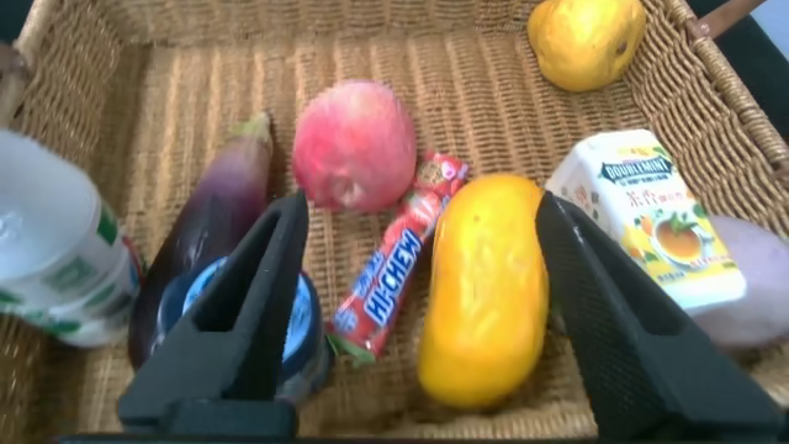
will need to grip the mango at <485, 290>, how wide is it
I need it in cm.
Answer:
5.5 cm
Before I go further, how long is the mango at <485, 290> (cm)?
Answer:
11.4 cm
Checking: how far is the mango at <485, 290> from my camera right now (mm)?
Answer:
178 mm
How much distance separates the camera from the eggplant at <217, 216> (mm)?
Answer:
195 mm
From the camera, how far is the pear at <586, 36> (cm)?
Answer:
26.0 cm
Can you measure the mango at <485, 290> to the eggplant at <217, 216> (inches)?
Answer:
5.2 in
